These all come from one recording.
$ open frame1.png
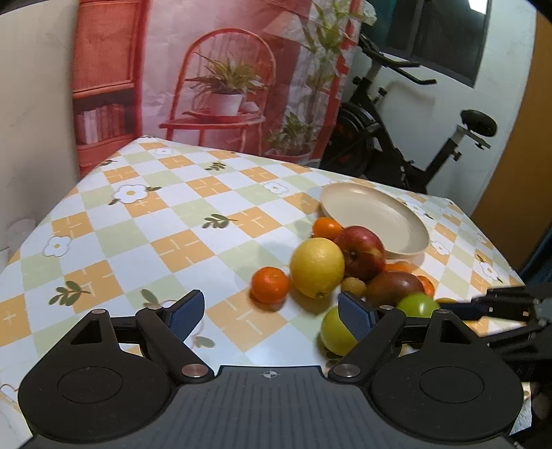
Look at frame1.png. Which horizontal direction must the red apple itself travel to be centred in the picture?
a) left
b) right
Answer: a)
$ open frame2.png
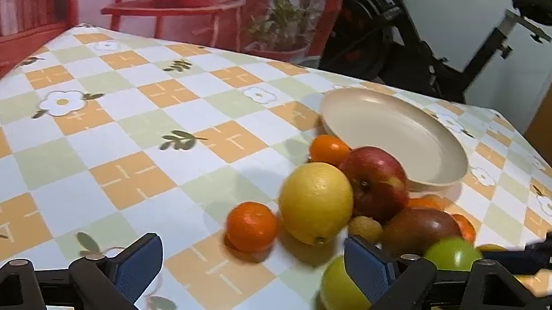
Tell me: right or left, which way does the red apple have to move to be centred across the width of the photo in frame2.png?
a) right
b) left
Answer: b)
